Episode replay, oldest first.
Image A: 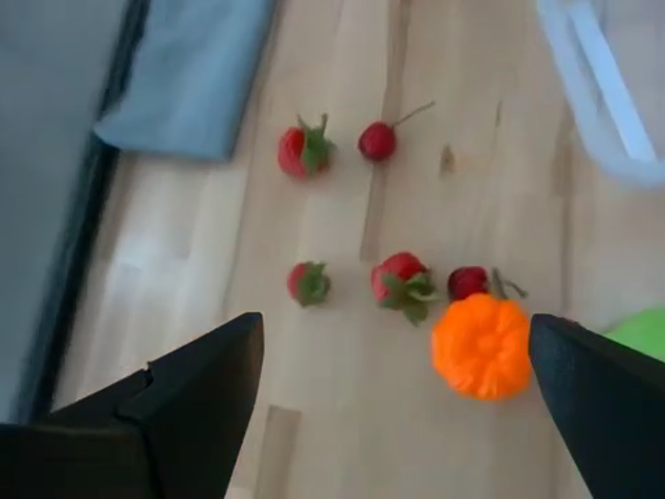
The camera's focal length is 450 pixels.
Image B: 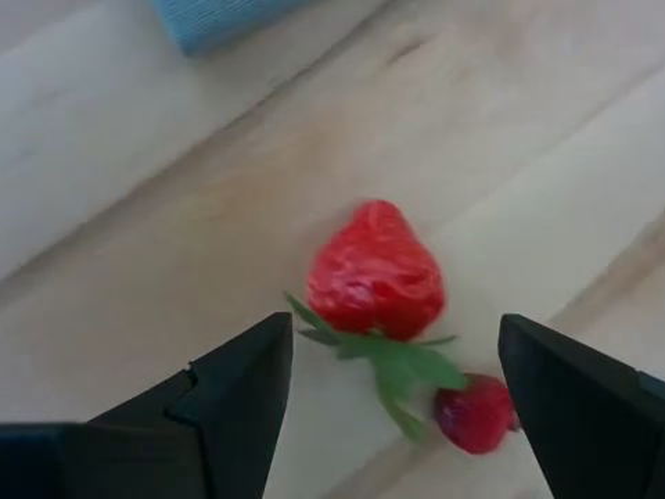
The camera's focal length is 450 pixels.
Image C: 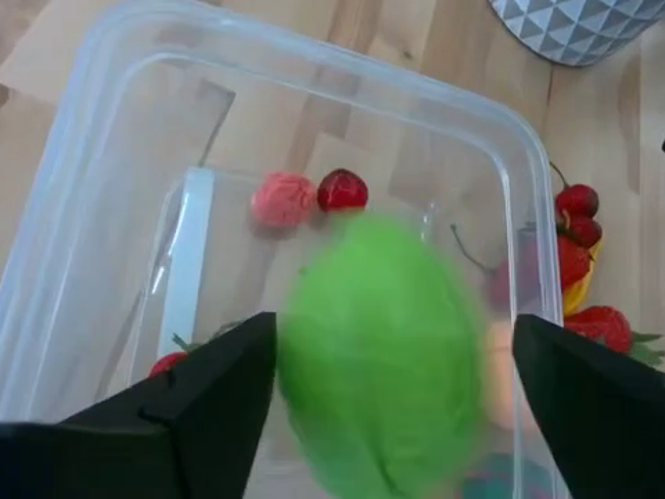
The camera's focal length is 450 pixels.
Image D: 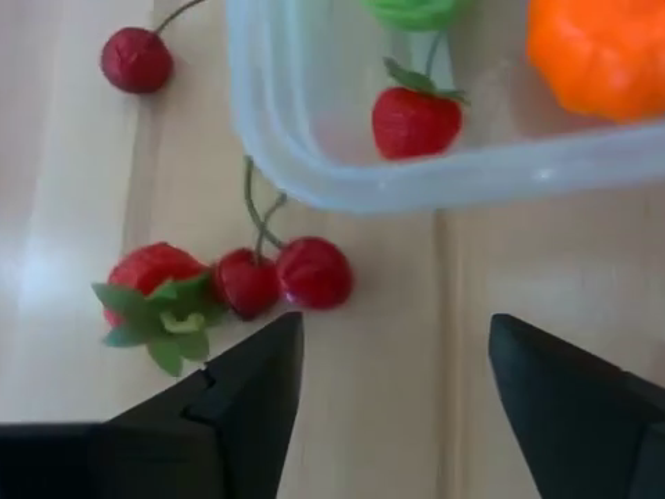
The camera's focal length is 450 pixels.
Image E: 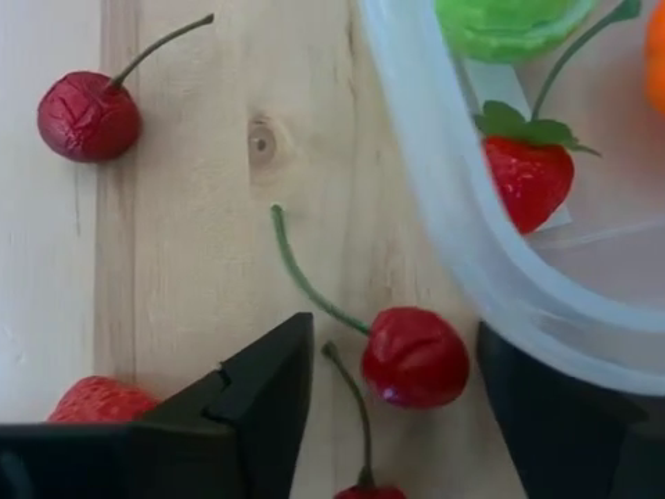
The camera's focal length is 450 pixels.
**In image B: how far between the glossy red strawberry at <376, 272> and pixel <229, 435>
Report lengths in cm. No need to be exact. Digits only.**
4

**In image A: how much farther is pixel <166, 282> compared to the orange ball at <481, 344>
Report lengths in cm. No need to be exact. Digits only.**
13

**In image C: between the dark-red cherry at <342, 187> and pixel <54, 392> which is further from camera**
dark-red cherry at <342, 187>

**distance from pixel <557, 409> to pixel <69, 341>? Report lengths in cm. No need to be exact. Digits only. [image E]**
12

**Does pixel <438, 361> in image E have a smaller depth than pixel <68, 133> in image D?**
yep

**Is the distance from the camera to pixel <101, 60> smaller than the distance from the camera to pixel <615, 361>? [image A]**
nope

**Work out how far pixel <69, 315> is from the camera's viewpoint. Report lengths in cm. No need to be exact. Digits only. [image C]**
17

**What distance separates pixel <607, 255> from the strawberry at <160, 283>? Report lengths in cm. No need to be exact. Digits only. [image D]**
13

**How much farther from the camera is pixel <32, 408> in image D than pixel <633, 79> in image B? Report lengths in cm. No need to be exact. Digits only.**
4

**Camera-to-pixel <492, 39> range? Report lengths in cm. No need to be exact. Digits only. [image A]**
28

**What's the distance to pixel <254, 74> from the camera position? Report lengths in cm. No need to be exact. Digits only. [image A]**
35

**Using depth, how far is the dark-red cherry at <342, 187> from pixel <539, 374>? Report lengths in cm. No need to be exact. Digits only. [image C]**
13

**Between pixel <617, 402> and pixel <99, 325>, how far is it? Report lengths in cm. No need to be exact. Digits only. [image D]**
17

